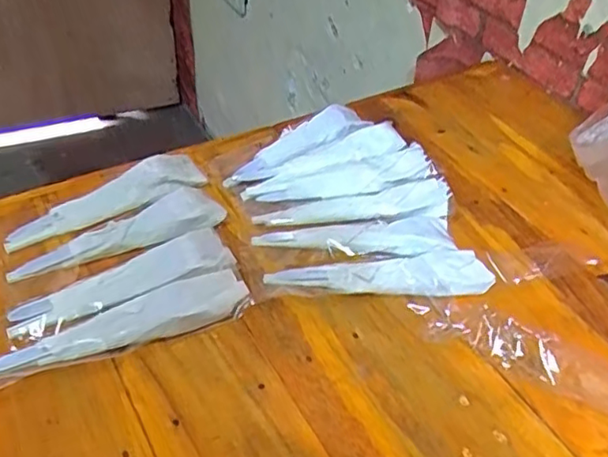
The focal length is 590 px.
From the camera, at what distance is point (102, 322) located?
377mm

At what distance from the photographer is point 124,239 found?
42.8 centimetres

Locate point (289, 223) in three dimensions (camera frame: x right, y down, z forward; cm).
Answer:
(-1.1, -0.4, 46.3)

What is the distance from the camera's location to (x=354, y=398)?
36.8cm

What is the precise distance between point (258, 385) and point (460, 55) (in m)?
0.517

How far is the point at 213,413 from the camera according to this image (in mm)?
356

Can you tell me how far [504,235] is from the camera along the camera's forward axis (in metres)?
0.477

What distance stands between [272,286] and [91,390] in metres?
0.135

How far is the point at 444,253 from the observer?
1.409ft

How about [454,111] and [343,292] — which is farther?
[454,111]

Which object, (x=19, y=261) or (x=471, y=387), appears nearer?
(x=471, y=387)

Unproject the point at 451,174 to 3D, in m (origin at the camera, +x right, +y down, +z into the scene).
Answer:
(0.129, -0.047, 0.519)

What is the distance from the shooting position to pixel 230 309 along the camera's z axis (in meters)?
0.396

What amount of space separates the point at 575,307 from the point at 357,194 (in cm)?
18.2

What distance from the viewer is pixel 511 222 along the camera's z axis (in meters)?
0.488

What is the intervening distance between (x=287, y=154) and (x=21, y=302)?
0.237 metres

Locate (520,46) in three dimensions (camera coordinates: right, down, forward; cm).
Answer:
(23.5, -19.8, 64.2)

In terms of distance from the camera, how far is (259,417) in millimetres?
355

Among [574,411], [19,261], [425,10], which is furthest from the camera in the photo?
[425,10]

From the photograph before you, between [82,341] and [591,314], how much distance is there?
0.350m

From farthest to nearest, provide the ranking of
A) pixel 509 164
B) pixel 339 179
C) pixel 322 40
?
pixel 322 40, pixel 509 164, pixel 339 179

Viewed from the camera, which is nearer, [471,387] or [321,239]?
[471,387]

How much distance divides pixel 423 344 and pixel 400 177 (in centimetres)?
15.9
